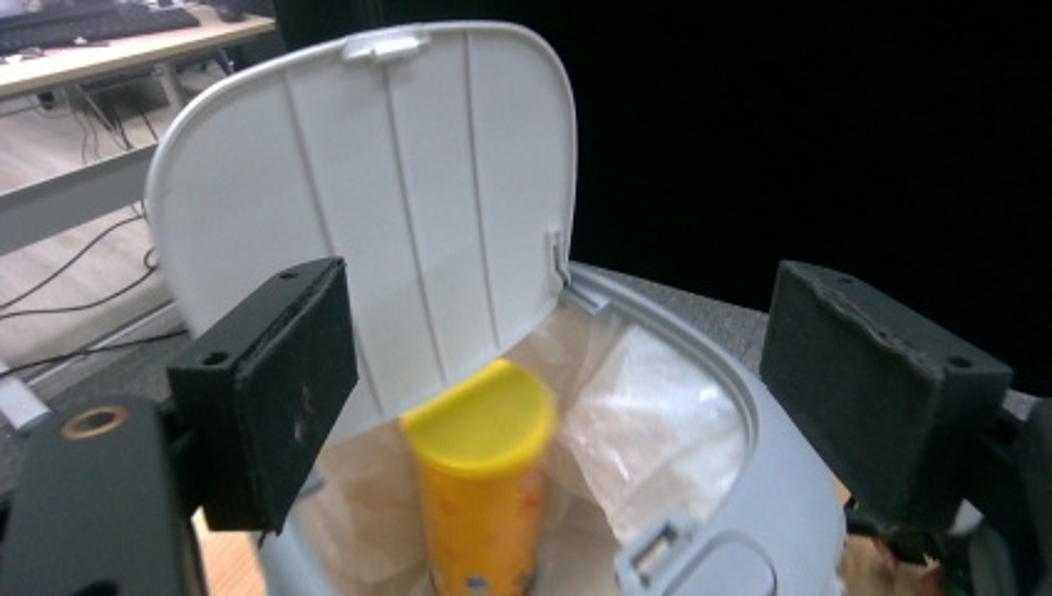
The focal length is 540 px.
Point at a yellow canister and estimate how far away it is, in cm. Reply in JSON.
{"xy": [482, 478], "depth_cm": 23.9}
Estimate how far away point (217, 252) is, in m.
0.160
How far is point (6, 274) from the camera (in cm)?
174.2
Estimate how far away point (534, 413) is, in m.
0.259
